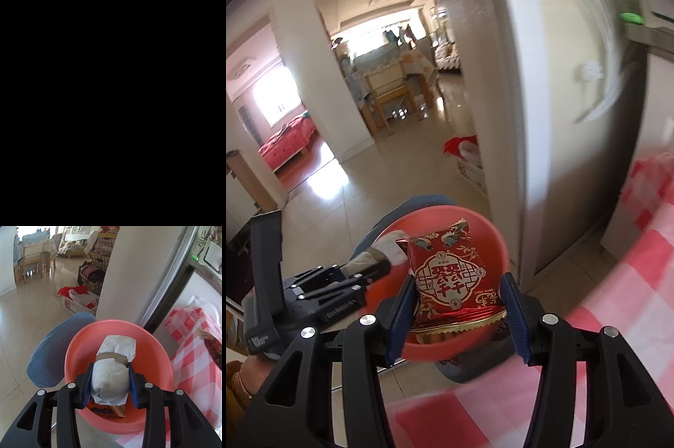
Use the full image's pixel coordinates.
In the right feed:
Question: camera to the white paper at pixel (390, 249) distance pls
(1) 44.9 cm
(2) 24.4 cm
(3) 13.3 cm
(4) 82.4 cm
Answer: (2)

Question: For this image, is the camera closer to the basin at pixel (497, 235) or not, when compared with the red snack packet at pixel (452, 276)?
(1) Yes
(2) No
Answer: (2)

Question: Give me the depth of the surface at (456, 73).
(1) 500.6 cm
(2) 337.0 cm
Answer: (2)

